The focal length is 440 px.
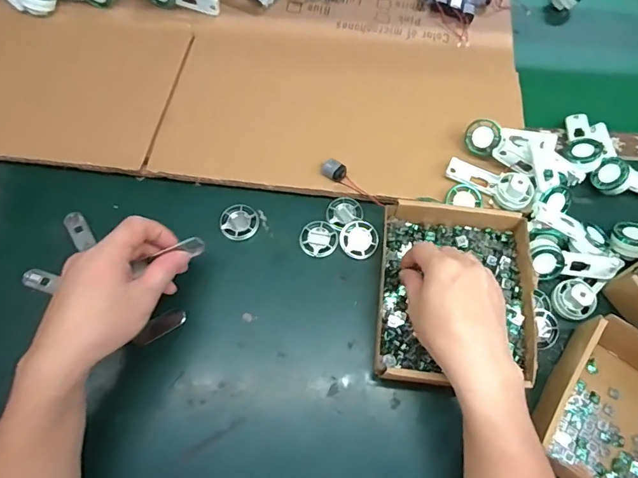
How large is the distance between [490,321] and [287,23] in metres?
0.477

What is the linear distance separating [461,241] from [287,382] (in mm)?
221

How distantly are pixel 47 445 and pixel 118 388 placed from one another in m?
0.087

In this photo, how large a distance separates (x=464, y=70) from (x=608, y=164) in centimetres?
21.0

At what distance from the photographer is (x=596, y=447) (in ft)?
1.235

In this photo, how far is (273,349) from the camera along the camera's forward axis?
1.413 ft

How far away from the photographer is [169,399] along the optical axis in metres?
0.408

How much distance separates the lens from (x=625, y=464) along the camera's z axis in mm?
372

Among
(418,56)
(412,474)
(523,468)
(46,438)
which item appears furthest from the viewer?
(418,56)

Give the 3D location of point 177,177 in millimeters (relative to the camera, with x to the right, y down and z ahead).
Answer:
(-152, -68, 493)

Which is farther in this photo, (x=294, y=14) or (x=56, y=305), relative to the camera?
(x=294, y=14)

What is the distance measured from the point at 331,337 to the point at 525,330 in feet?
0.599

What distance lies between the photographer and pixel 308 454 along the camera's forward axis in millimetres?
390

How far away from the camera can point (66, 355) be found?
322 mm

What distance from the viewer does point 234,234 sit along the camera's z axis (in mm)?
471

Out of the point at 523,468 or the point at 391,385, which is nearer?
the point at 523,468

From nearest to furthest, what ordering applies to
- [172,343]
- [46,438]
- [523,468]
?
[523,468]
[46,438]
[172,343]

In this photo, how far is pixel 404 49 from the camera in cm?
57.5

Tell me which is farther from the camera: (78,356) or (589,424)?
(589,424)

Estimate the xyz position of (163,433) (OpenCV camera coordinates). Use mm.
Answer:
(-135, 171, 398)

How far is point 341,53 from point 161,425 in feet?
1.578

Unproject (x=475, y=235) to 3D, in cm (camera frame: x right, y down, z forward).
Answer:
(16.4, -0.4, 44.4)

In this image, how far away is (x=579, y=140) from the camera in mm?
484
